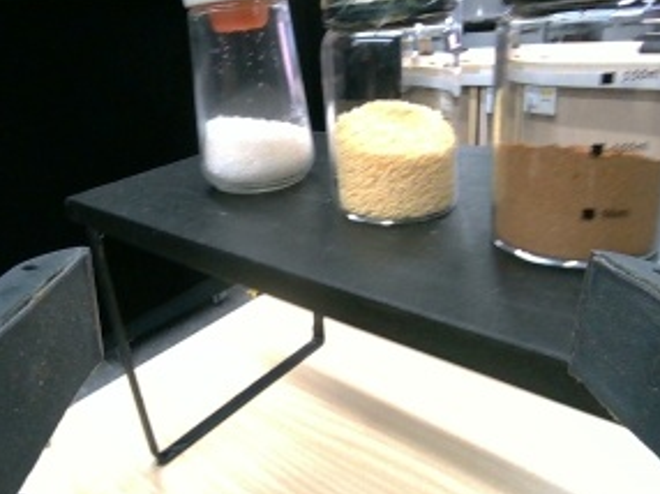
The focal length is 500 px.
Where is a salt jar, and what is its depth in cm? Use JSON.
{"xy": [250, 98], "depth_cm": 26.2}
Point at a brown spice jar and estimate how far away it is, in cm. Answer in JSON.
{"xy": [575, 195], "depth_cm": 16.1}
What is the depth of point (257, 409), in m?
0.436
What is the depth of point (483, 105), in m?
1.633
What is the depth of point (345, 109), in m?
0.217
